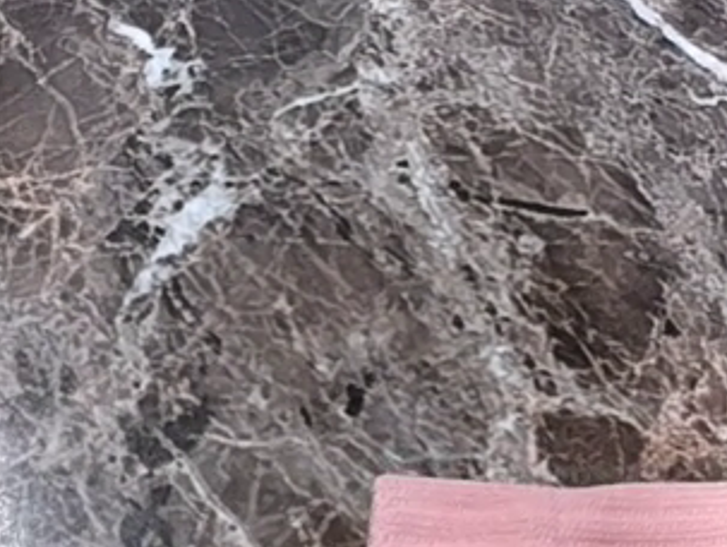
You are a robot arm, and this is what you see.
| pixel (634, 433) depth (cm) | 13 |
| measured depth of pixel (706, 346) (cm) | 13 |
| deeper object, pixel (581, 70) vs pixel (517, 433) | pixel (581, 70) |
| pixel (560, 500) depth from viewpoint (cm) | 12 |
